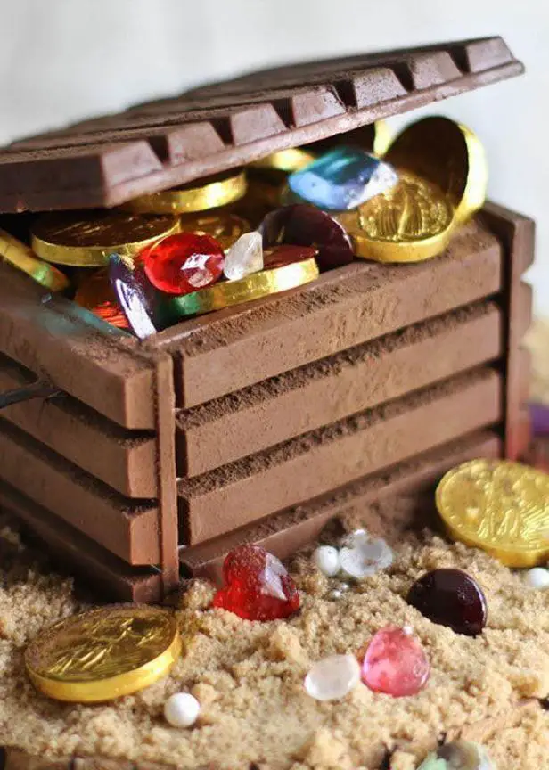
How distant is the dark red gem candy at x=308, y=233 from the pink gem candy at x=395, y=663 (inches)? 4.5 in
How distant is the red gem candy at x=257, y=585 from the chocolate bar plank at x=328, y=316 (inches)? 2.7 in
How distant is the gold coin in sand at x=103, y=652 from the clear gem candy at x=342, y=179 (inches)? 5.5 in
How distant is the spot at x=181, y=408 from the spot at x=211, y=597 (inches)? 1.8 in
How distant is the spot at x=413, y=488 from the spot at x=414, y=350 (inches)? 1.5 in
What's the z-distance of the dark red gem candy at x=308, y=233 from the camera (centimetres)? 54.9 cm
